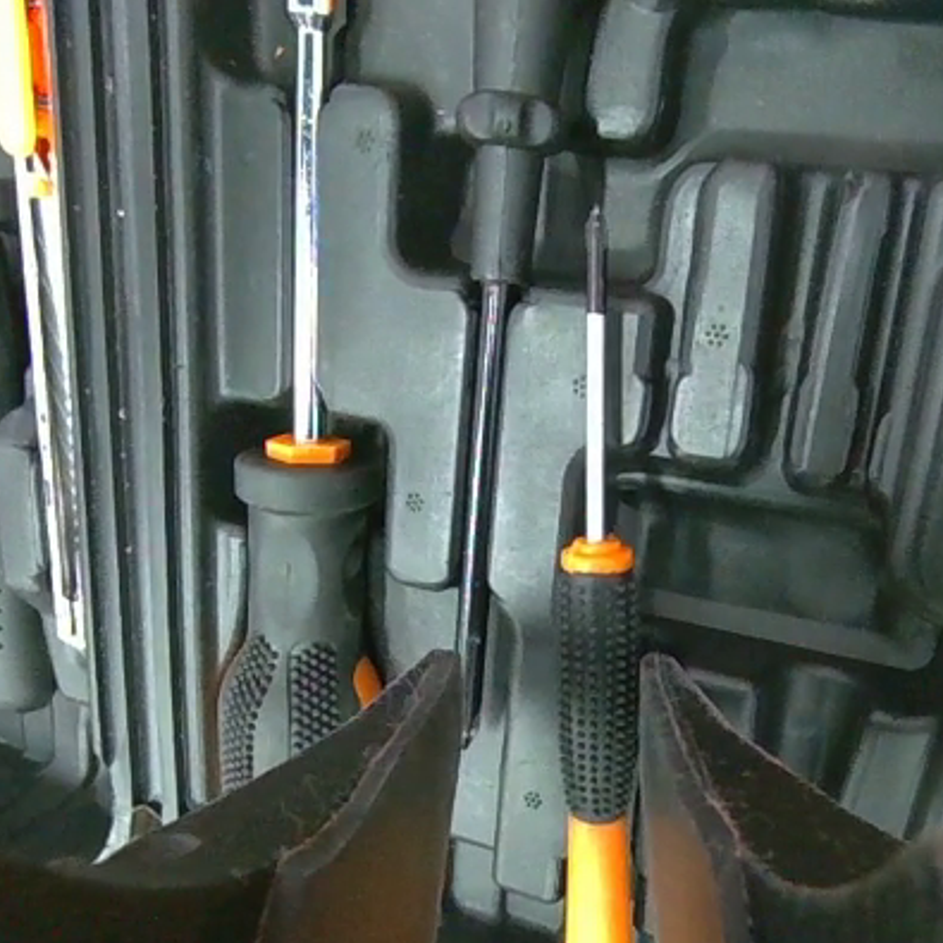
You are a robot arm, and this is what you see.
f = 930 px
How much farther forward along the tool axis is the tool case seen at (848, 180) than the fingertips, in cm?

3.7 cm.

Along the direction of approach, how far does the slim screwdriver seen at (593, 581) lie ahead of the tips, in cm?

0.7 cm.

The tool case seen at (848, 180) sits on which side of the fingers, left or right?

Right.

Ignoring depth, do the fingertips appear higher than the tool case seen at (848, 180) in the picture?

No.

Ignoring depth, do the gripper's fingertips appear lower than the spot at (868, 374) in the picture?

Yes.

